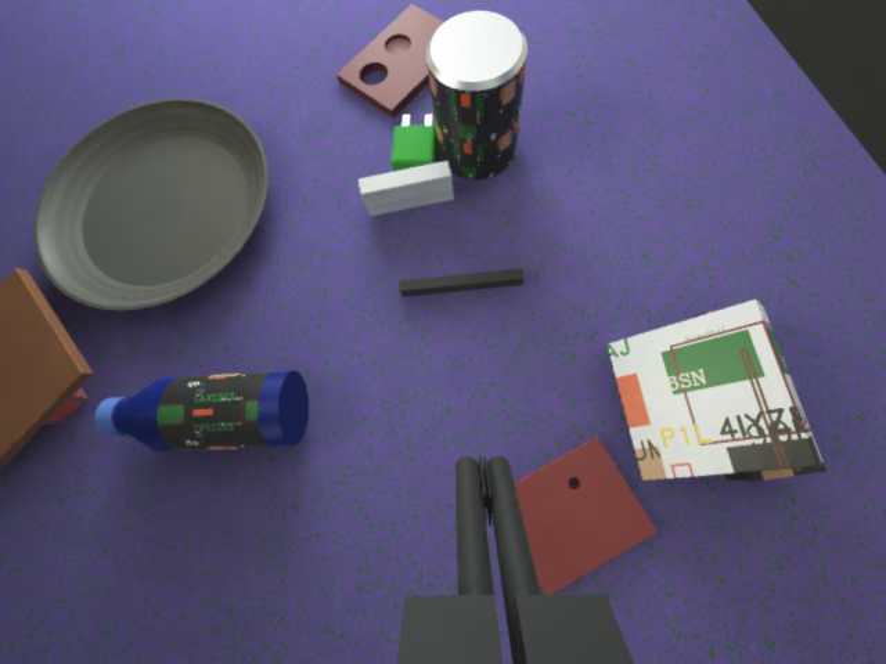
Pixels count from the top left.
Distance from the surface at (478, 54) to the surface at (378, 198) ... 14 cm
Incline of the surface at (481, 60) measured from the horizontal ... 0°
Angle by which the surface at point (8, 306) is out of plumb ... 80°
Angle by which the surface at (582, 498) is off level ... 0°
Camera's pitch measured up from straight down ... 17°
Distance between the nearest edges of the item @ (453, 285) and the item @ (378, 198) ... 8 cm
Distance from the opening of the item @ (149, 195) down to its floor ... 2 cm
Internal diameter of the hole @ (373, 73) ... 3 cm
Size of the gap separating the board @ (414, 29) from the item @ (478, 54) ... 5 cm
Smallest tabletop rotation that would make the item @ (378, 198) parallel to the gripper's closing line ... 9°
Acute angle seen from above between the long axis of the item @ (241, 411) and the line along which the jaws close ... 2°
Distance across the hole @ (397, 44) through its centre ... 3 cm
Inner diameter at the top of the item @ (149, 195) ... 22 cm
